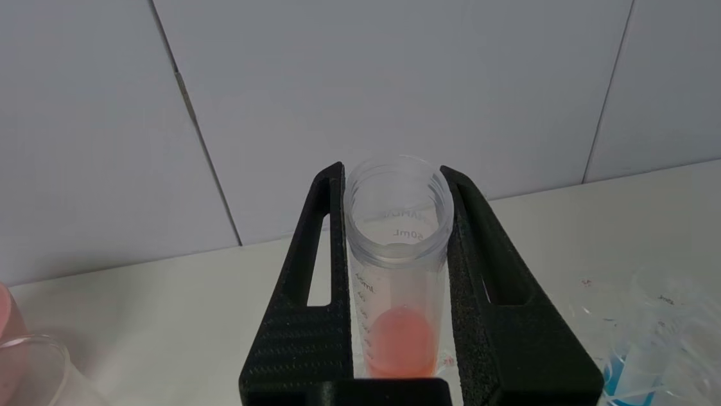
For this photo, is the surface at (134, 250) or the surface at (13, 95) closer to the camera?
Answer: the surface at (13, 95)
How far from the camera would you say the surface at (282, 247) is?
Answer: about 45.0 centimetres
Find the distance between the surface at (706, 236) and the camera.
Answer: about 40.5 centimetres
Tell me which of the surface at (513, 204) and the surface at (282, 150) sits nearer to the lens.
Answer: the surface at (282, 150)
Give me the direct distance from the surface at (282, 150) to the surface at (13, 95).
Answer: about 21.8 centimetres
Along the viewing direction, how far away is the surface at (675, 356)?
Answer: about 32.0 centimetres
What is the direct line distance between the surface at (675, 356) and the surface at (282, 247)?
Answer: about 35.9 centimetres
